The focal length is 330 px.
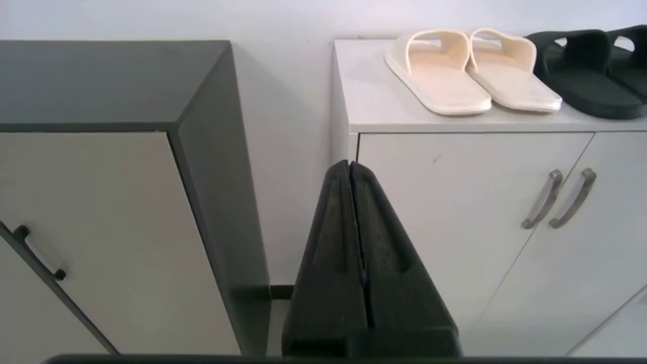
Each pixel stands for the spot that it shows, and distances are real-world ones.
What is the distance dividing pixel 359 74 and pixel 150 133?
25.0 cm

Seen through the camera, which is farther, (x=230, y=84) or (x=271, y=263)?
(x=271, y=263)

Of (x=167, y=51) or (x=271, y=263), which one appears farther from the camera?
(x=271, y=263)

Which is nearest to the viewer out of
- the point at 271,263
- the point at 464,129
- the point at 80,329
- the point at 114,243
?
the point at 464,129

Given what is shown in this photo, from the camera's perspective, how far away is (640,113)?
1.050 feet

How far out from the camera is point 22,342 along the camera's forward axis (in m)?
0.585

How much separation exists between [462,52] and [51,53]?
0.572 m

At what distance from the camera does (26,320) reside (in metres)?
0.537

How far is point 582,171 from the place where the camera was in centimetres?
35.3

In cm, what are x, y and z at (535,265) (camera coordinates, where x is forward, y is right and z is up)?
(46.4, 30.2, -11.2)

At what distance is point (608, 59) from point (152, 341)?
81.2 centimetres

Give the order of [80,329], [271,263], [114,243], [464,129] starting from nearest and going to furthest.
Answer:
[464,129], [114,243], [80,329], [271,263]

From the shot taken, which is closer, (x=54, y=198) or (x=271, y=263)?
(x=54, y=198)

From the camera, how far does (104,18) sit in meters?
0.503

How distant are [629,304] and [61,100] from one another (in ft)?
2.817

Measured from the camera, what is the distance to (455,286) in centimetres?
49.2

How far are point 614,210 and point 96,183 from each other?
2.022 feet

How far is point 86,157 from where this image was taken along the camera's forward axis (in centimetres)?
35.1

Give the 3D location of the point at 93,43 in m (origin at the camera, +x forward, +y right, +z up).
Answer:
(0.503, -0.358, 0.223)

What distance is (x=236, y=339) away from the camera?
23.95 inches

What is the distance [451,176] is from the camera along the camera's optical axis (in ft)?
1.160

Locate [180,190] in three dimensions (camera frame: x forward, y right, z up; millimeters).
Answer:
(386, -169, -4)

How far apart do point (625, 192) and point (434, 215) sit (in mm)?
220
